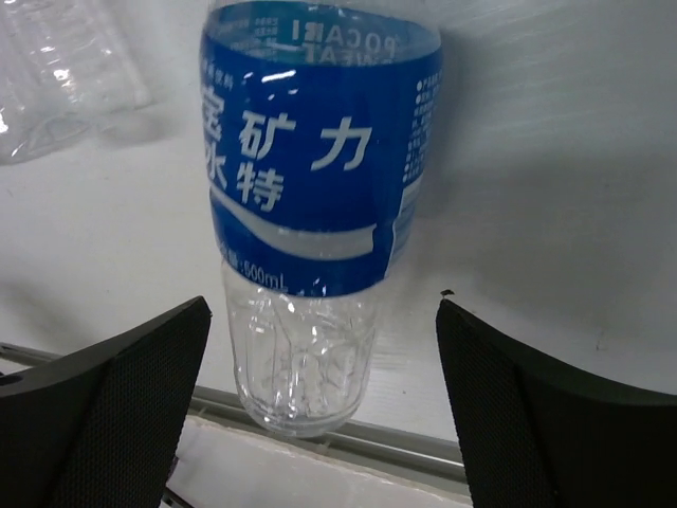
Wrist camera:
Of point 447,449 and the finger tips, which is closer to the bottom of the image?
point 447,449
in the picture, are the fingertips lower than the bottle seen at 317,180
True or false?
true
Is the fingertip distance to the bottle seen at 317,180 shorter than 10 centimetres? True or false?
true
